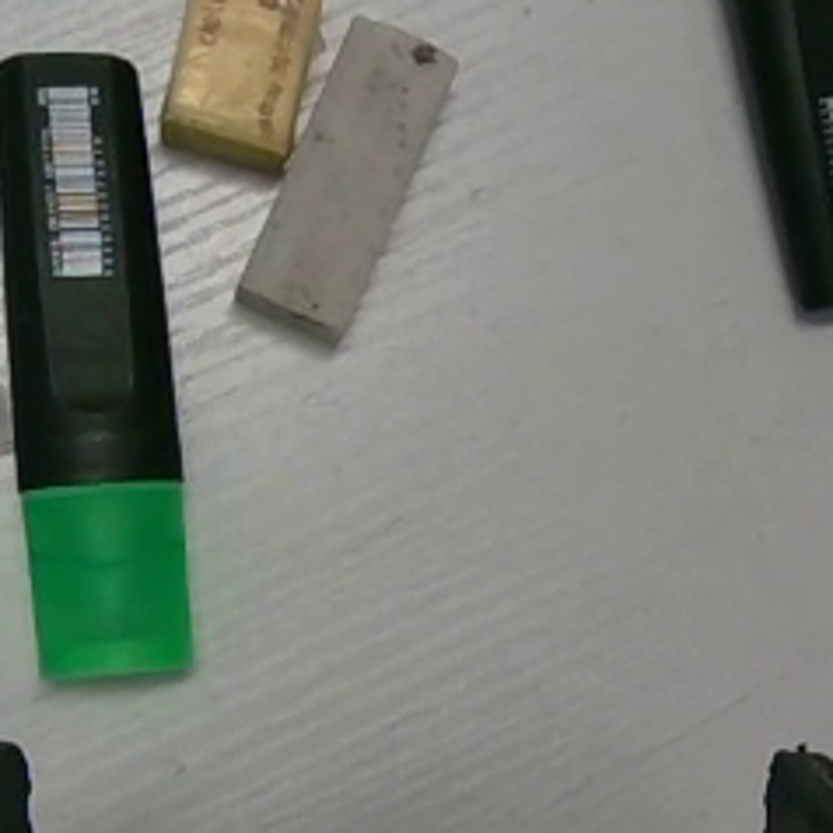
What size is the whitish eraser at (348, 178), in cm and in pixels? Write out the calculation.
Actual size ≈ 5.5 cm
Opposite edges: (289, 320), (409, 36)
Size in pixels = sqrt((409 - 289)^2 + (320 - 36)^2) = 308 px
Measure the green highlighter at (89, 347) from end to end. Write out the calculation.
Actual size ≈ 10.3 cm
Opposite edges: (67, 55), (115, 672)
Size in pixels = sqrt((115 - 67)^2 + (672 - 55)^2) = 619 px
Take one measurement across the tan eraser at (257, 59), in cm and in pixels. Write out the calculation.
Actual size ≈ 2.2 cm
Opposite edges: (181, 42), (307, 70)
Size in pixels = sqrt((307 - 181)^2 + (70 - 42)^2) = 129 px
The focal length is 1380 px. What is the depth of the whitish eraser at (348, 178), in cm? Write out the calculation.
Distance from the camera = focal length * actual size / size in pixels = 1380 * 5.5 / 308 = 24.6 cm
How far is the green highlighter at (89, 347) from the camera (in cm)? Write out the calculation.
Distance from the camera = focal length * actual size / size in pixels = 1380 * 10.3 / 619 = 23.0 cm
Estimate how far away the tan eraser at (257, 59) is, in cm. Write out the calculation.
Distance from the camera = focal length * actual size / size in pixels = 1380 * 2.2 / 129 = 23.5 cm
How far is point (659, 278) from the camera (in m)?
0.264
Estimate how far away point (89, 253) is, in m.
0.227
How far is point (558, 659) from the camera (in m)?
0.262
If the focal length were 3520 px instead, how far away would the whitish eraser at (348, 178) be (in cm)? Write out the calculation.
Distance from the camera = focal length * actual size / size in pixels = 3520 * 5.5 / 308 = 62.9 cm
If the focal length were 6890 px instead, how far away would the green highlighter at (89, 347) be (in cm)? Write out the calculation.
Distance from the camera = focal length * actual size / size in pixels = 6890 * 10.3 / 619 = 114.6 cm
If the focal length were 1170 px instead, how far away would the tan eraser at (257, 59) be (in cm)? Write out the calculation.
Distance from the camera = focal length * actual size / size in pixels = 1170 * 2.2 / 129 = 20.0 cm
